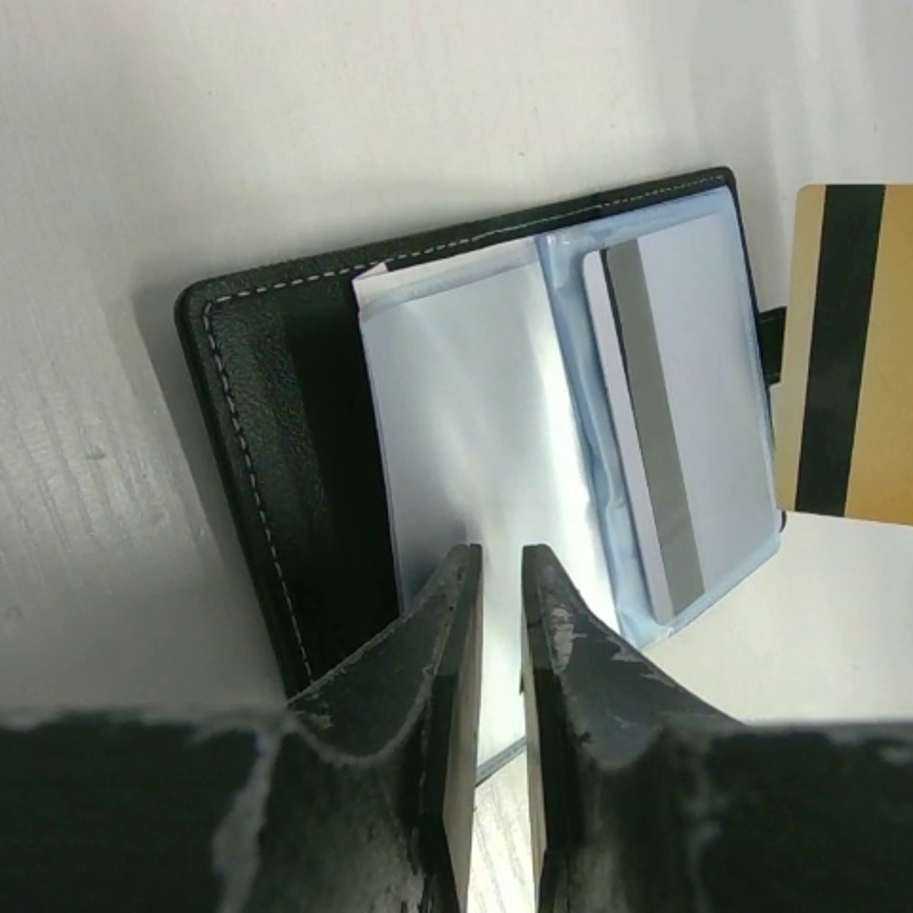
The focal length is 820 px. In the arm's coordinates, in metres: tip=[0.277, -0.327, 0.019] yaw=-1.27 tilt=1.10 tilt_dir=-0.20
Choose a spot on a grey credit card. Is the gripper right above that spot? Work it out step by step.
Grey credit card: pixel (662, 428)
Where the gripper would land: (455, 556)
Offset right in the image ≈ 0.051 m
Offset up in the image ≈ 0.025 m
Image right, in the arm's axes = (cos(yaw), sin(yaw)) = (cos(-1.27), sin(-1.27)) = (0.296, -0.955)
Image up, in the arm's axes = (-sin(yaw), cos(yaw)) = (0.955, 0.296)
Move = offset right × image right + offset up × image up = 0.051 × (0.296, -0.955) + 0.025 × (0.955, 0.296) = (0.039, -0.041) m
Goal = tip + move = (0.277, -0.327) + (0.039, -0.041) = (0.316, -0.368) m
Length of the move = √(0.039² + (-0.041)²) = 0.057 m
Lined up (within 0.02 m)? 0.057 ≥ 0.02, so no
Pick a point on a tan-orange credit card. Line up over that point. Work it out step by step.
Tan-orange credit card: pixel (910, 352)
Where the gripper would land: (455, 556)
Offset right in the image ≈ 0.101 m
Offset up in the image ≈ 0.044 m
Image right, in the arm's axes = (cos(yaw), sin(yaw)) = (cos(-1.27), sin(-1.27)) = (0.296, -0.955)
Image up, in the arm's axes = (-sin(yaw), cos(yaw)) = (0.955, 0.296)
Move = offset right × image right + offset up × image up = 0.101 × (0.296, -0.955) + 0.044 × (0.955, 0.296) = (0.072, -0.083) m
Goal = tip + move = (0.277, -0.327) + (0.072, -0.083) = (0.349, -0.410) m
Length of the move = √(0.072² + (-0.083)²) = 0.110 m
Lined up to begin with (within 0.02 m)? 0.110 ≥ 0.02, so no
